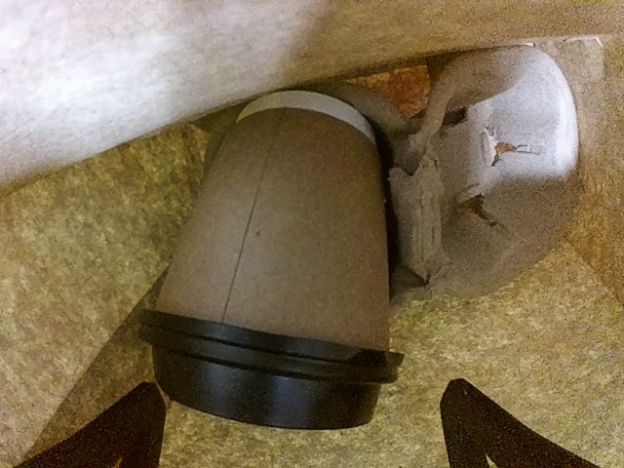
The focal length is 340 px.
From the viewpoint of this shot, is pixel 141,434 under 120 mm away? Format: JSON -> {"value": true}
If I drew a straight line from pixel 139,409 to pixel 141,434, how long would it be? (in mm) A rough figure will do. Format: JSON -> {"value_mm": 8}
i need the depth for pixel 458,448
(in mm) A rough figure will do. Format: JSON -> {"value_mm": 79}
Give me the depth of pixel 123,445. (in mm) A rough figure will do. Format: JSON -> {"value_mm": 67}
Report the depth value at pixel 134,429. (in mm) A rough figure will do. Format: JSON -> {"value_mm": 74}
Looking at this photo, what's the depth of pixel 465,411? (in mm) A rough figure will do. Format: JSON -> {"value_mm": 77}
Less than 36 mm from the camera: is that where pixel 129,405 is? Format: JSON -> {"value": false}
